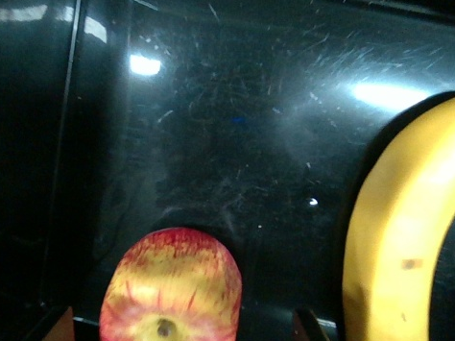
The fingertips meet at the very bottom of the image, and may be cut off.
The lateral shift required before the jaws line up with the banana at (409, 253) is 0.10 m to the right.
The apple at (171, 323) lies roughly 0.01 m from the fingertips.
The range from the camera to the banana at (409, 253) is 0.16 m.
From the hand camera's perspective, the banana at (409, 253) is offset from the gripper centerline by 0.03 m up.
